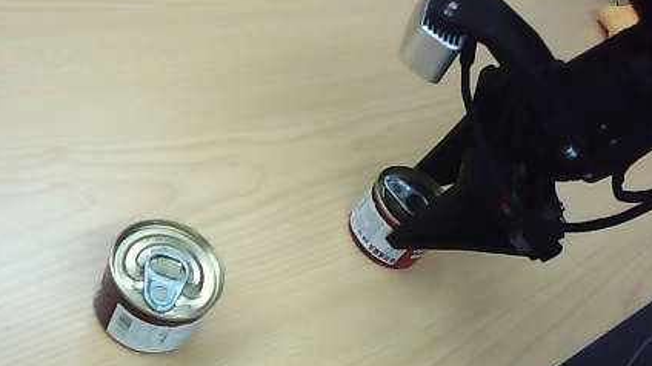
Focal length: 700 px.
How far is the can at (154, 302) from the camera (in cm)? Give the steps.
Physical size ≈ 6.2 cm
Endpoints: (138, 349), (182, 224)
Size in pixels = sqrt((182 - 138)^2 + (349 - 224)^2) = 133 px
Distance from the camera = focal length * physical size / size in pixels = 700 * 6.2 / 133 = 32.6 cm
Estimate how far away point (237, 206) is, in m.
0.42
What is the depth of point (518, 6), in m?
0.76
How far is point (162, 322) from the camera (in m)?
0.31
